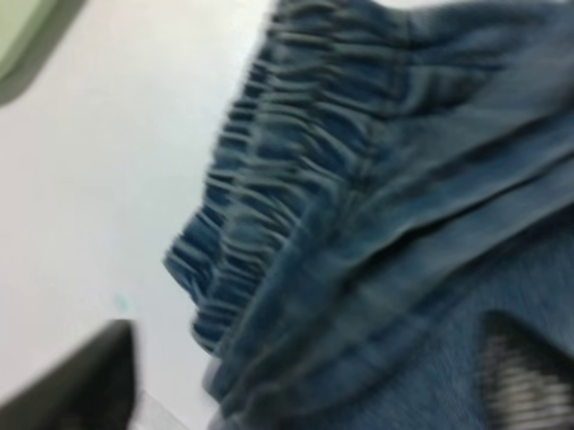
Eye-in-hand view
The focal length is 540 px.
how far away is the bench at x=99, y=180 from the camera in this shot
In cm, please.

26.4 centimetres

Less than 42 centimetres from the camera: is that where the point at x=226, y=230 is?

yes

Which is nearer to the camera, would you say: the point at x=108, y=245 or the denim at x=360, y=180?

the denim at x=360, y=180

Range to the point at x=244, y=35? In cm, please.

24.3 centimetres

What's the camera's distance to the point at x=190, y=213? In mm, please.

246 millimetres

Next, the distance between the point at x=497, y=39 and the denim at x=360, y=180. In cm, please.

6.4 centimetres

